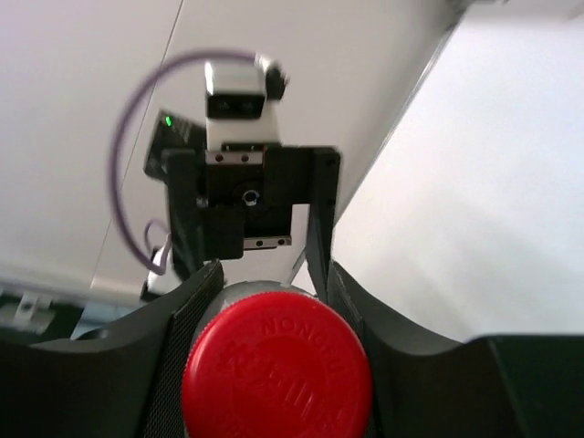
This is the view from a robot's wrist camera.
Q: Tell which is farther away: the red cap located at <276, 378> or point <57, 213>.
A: point <57, 213>
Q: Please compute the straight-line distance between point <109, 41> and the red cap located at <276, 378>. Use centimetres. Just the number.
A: 84.3
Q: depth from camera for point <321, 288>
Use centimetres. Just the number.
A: 27.9
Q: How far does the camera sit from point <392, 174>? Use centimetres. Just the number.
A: 82.3
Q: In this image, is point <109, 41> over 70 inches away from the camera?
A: No.
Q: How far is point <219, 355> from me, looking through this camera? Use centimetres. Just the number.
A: 7.3
